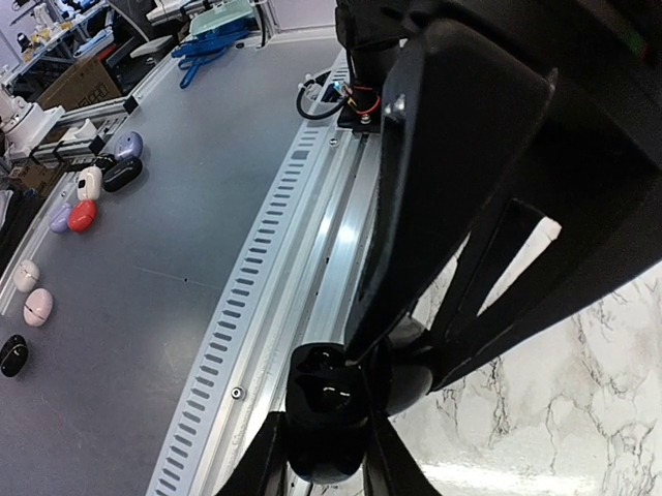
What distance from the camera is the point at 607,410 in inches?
7.23

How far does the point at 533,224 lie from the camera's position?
98mm

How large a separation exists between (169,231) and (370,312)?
34.9 centimetres

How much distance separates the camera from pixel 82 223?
1.334 feet

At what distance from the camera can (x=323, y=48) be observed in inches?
20.91

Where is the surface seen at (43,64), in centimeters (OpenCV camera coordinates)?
(-225.0, -146.8, 201.0)

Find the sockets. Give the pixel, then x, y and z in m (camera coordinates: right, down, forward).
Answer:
(326, 398), at (0.001, 0.040, 0.088)

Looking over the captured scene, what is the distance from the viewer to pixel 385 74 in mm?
380

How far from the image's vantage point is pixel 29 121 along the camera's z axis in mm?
582

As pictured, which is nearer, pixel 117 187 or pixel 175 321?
pixel 175 321

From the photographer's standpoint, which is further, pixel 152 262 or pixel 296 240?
pixel 152 262

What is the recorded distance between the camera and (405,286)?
68mm

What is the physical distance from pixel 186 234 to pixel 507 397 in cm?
33.7

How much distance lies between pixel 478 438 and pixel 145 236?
385mm

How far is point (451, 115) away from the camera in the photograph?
1.85 inches

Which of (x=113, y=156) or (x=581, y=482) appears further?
(x=113, y=156)

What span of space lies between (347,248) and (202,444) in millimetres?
205

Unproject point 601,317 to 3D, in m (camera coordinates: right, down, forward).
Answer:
(0.223, 0.057, 0.221)
